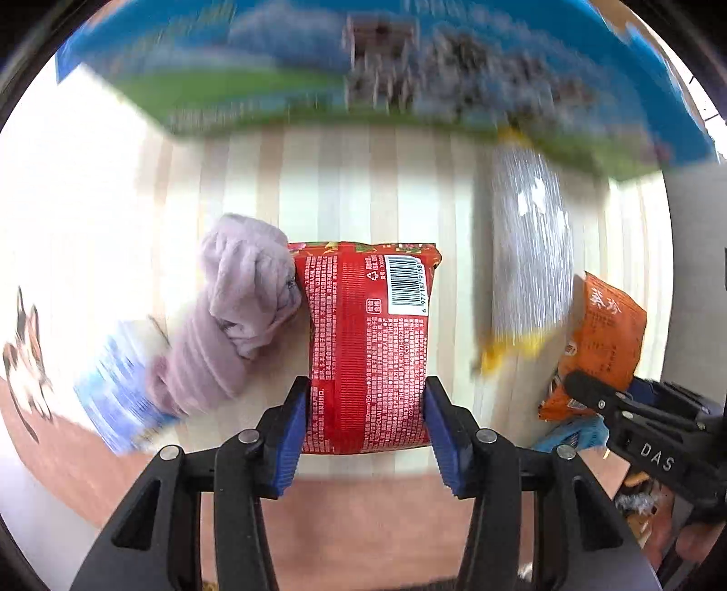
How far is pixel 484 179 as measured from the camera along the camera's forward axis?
12.6cm

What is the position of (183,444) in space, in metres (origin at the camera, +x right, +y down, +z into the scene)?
(-0.116, 0.086, 0.134)

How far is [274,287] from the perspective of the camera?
10.4 centimetres

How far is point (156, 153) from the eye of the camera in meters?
0.112

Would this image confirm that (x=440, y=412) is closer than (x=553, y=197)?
Yes

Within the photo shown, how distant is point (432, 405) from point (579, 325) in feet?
0.410

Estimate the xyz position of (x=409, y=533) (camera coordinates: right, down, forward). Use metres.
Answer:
(0.031, 0.161, 0.151)

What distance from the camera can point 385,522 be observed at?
0.148 m

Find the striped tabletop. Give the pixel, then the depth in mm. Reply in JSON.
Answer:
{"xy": [355, 191], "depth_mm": 124}

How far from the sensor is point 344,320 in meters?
0.103

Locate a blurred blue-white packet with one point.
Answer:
(123, 387)

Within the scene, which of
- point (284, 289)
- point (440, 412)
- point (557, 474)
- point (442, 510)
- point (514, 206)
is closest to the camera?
point (557, 474)

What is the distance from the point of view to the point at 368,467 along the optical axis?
0.141m

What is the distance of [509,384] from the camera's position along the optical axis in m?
0.140

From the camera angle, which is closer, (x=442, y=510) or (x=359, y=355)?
(x=359, y=355)

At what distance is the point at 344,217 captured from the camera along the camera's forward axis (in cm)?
12.5

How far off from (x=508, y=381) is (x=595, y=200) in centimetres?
13.7

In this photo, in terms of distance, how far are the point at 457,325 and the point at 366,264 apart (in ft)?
0.192

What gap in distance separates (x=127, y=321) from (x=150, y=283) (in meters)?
0.032
